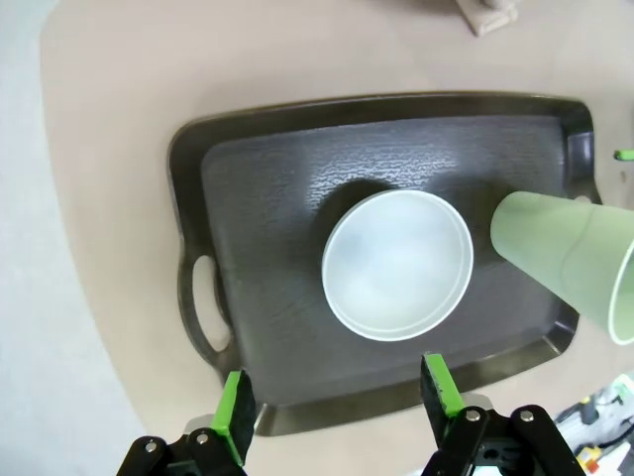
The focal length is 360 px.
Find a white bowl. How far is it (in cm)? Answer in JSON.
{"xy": [397, 262], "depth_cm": 29.8}
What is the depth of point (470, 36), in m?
0.276
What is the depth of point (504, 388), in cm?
42.1
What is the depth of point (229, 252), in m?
0.279
